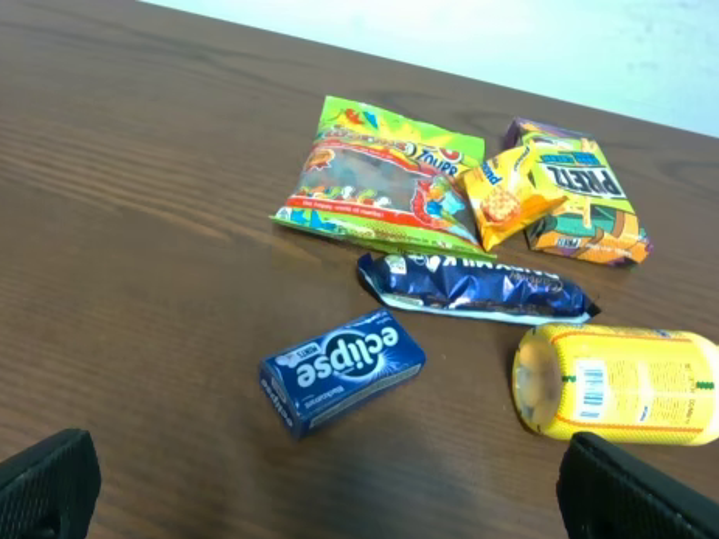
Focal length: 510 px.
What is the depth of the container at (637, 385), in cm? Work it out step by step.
True span ≈ 5.4 cm
Edge pixels: (624, 442), (630, 328)
Span in pixels = √((630 - 624)² + (442 - 328)²) = 114 px
Distance = focal length × true span / span in pixels = 510 × 5.4 / 114 = 24.2 cm
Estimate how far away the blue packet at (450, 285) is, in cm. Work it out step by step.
True span ≈ 14.5 cm
Edge pixels: (360, 275), (593, 303)
Span in pixels = √((593 - 360)² + (303 - 275)²) = 235 px
Distance = focal length × true span / span in pixels = 510 × 14.5 / 235 = 31.5 cm
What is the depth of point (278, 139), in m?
0.42
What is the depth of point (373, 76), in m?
0.53
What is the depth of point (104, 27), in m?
0.52
